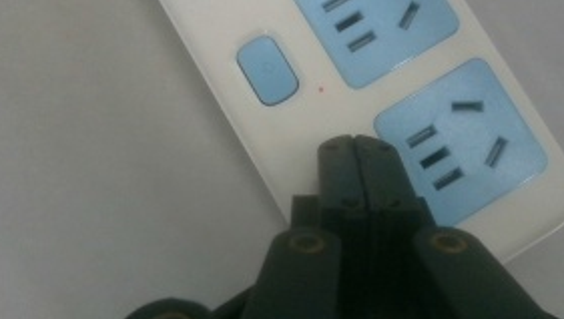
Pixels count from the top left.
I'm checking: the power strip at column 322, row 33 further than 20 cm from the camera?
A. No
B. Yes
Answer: A
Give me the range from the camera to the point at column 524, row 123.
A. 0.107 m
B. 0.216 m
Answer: A
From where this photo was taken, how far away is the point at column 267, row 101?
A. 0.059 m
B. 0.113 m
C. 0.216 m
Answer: B
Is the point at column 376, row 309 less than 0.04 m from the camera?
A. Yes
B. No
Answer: B
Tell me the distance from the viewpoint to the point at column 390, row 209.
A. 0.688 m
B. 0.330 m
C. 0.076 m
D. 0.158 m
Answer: C
